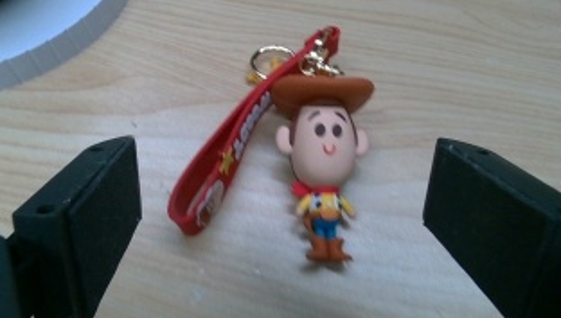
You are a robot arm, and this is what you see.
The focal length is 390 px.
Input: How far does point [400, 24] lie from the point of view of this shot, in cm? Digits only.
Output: 21.4
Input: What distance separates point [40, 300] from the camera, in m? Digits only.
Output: 0.064
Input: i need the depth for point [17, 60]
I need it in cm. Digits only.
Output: 17.1
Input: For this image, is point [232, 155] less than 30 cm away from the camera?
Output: yes
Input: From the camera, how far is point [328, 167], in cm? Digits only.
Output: 14.4
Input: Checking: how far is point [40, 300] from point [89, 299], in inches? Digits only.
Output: 0.3
